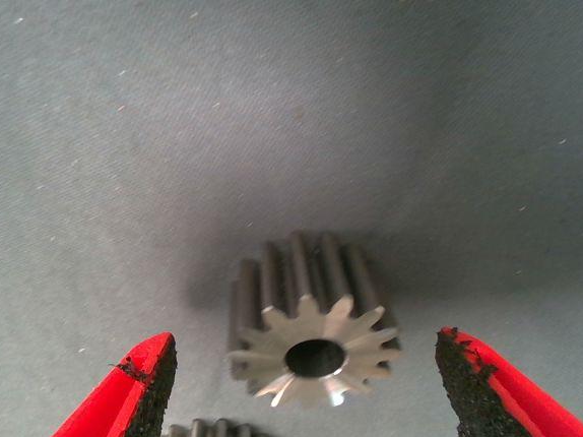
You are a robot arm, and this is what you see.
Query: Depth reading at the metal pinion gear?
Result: around 8.6 centimetres
